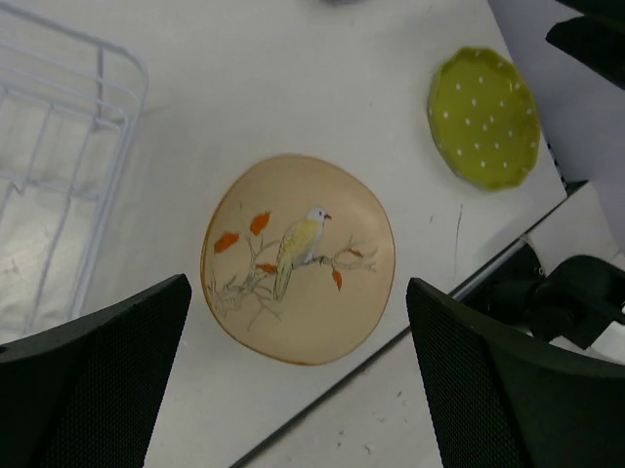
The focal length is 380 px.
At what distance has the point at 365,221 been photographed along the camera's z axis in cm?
42.2

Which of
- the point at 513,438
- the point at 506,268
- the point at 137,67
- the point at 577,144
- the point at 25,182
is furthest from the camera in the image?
the point at 577,144

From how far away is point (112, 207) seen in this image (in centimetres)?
32.4

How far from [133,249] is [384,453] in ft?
1.098

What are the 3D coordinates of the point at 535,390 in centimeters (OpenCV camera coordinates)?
(3.7, 2.5, 6.2)

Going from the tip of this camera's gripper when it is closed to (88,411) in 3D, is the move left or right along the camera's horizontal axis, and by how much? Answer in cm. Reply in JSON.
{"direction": "left", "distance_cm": 4.4}

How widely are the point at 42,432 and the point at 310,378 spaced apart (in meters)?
0.335

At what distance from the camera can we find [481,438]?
0.270 feet

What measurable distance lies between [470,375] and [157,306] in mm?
92

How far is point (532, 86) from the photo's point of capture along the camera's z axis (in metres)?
0.594

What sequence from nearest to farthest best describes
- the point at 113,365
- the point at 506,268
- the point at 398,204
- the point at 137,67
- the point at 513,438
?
1. the point at 513,438
2. the point at 113,365
3. the point at 137,67
4. the point at 398,204
5. the point at 506,268

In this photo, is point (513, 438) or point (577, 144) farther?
point (577, 144)

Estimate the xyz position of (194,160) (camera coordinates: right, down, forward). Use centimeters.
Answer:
(-10.8, -7.1, 35.6)

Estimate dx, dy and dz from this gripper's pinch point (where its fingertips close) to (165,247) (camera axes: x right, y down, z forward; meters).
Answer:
(-0.123, -0.008, 0.189)

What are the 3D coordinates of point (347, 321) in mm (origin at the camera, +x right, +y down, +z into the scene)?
(37, 87, 392)

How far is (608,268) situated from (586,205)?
0.888ft

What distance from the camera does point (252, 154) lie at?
14.95 inches

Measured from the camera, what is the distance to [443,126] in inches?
18.87

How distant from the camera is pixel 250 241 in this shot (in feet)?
1.196

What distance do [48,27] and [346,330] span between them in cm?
37.7

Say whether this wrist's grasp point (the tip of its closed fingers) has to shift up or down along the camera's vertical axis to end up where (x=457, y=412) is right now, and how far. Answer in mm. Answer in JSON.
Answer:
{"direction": "down", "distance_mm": 27}

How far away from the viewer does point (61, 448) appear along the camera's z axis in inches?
3.03

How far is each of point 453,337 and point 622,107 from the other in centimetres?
61.4

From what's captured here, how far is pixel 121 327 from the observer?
0.098 meters

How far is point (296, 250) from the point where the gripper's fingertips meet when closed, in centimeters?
23.8

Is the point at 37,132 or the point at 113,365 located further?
the point at 37,132

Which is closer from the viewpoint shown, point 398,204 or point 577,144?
point 398,204
